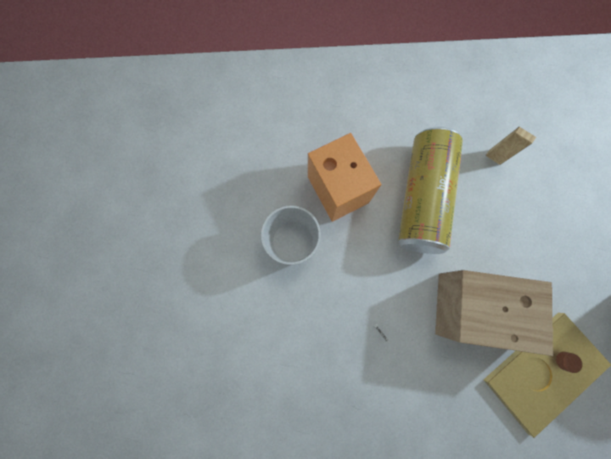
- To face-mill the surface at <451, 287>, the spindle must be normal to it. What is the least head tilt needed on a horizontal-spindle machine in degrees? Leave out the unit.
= 0
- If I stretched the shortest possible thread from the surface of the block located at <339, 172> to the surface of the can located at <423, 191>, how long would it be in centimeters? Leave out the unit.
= 3.5
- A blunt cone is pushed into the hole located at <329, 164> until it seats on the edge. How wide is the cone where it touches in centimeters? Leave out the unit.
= 1.4
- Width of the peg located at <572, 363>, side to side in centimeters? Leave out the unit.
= 2.0
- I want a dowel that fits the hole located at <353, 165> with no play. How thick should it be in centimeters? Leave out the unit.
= 0.7
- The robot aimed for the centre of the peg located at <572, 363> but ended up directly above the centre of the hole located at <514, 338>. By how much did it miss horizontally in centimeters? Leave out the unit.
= 8.6
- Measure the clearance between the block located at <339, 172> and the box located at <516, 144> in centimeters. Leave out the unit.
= 15.8
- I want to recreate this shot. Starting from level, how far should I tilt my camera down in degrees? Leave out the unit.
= 79
